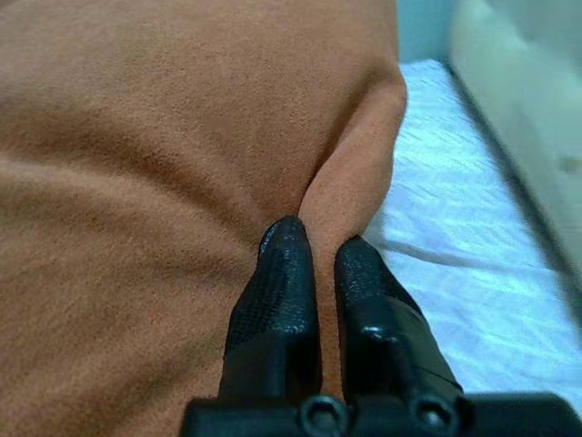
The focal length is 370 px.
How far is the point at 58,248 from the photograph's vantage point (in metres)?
0.075

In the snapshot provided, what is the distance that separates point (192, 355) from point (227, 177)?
4.4cm

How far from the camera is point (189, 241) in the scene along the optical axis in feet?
0.287

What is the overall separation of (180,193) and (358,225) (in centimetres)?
4.5

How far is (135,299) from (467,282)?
398mm

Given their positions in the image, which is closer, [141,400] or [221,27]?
[141,400]

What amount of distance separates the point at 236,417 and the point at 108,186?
2.27 inches

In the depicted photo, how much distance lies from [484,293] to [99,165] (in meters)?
0.406

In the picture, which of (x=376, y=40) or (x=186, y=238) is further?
(x=376, y=40)

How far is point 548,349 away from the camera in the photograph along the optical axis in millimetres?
346

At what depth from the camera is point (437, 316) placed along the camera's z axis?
0.370m

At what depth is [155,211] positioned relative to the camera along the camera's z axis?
86mm

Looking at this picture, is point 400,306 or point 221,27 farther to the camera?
point 221,27

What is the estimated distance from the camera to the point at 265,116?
0.106 m

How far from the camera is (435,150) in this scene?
59.1 cm

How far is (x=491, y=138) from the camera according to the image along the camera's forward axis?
0.622 m

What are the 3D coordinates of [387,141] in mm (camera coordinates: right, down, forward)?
(29, -22, 112)

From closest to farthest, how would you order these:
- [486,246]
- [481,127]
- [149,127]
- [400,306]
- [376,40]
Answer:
1. [400,306]
2. [149,127]
3. [376,40]
4. [486,246]
5. [481,127]

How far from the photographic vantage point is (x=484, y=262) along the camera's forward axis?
422 mm

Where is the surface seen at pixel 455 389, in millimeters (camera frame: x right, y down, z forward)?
(29, 30, 64)

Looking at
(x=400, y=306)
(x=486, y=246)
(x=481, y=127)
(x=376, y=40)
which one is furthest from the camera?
(x=481, y=127)

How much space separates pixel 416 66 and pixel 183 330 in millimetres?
873

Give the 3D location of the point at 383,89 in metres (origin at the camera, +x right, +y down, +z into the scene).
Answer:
(0.031, -0.042, 0.123)
